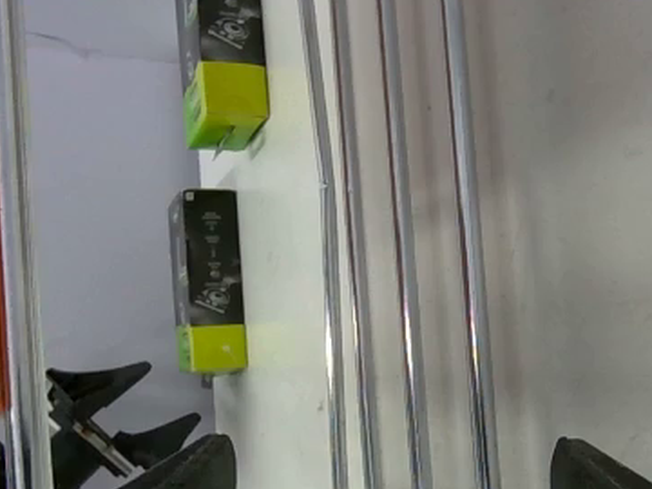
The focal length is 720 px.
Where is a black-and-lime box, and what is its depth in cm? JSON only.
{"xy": [205, 221], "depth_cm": 71.2}
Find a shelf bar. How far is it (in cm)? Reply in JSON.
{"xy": [28, 430], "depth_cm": 20.9}
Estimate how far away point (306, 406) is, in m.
0.558
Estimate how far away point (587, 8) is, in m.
0.247
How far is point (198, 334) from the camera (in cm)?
70.9
